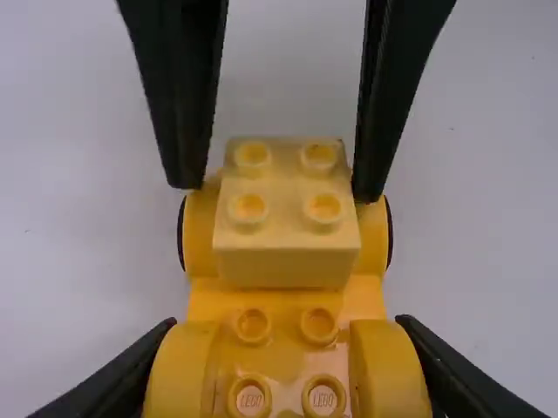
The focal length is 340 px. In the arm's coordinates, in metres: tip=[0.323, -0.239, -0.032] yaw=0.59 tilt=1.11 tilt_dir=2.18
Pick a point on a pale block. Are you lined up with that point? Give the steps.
Pale block: pixel (287, 266)
Where the gripper would land if it went straight down: (288, 335)
Gap right in the image: about 0.001 m
Gap up in the image: about 0.007 m
Image right, in the arm's axes = (cos(yaw), sin(yaw)) = (cos(0.59), sin(0.59)) = (0.831, 0.556)
Image up, in the arm's axes = (-sin(yaw), cos(yaw)) = (-0.556, 0.831)
Move = gap right * image right + gap up * image up = 0.001 * (0.831, 0.556) + 0.007 * (-0.556, 0.831) = (-0.003, 0.006) m
Goal = tip + move = (0.323, -0.239) + (-0.003, 0.006) = (0.320, -0.233) m
Distance to move = sqrt((-0.003)^2 + 0.006^2) = 0.007 m
Lined up (within 0.02 m)? 0.007 < 0.02, so yes
